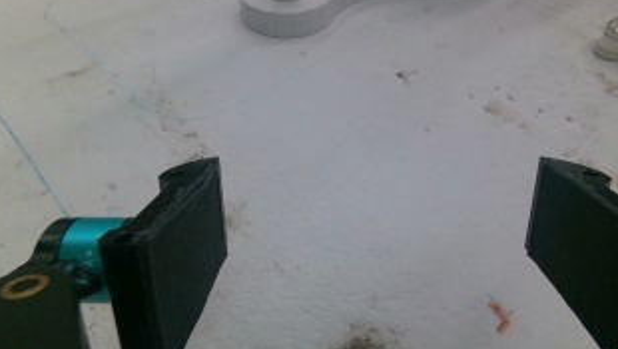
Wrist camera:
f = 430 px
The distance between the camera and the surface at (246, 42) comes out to 10 inches.
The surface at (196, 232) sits 3 inches from the camera.
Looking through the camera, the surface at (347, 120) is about 8 inches away.
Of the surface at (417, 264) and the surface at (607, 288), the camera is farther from the surface at (417, 264).
